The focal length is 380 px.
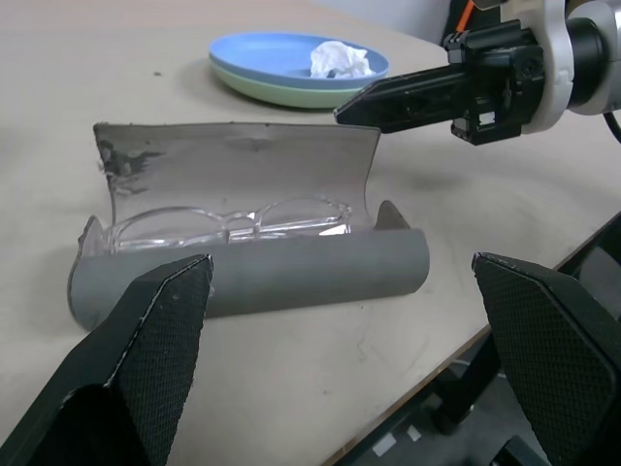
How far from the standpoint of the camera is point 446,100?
0.208 metres

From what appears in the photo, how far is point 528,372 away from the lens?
76 mm

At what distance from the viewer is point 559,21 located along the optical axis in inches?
7.31

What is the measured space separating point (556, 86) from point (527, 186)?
0.402ft

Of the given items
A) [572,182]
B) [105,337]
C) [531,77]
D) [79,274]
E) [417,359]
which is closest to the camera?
[105,337]

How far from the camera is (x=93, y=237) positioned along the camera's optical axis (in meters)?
0.168

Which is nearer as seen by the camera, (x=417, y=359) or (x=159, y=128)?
(x=417, y=359)

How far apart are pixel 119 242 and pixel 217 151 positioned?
71 mm

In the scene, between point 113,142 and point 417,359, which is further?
point 113,142

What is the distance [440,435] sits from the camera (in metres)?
0.875

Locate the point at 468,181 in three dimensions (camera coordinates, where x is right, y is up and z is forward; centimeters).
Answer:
(11.9, 4.0, 29.3)

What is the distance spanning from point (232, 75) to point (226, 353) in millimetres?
273

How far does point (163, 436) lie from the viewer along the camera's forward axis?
70mm

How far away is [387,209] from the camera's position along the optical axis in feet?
0.695

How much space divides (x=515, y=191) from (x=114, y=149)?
0.274 metres

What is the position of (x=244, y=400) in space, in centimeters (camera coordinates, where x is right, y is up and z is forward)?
(-2.6, -6.2, 14.1)

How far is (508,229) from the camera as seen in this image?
25.0 centimetres

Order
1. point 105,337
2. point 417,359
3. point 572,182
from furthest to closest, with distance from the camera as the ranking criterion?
point 572,182 > point 417,359 > point 105,337

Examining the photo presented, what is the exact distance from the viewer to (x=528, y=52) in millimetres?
189

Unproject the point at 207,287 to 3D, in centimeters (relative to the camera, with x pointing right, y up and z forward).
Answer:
(-2.7, -1.4, 9.8)

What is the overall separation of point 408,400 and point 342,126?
147mm

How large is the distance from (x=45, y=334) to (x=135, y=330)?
0.120 metres
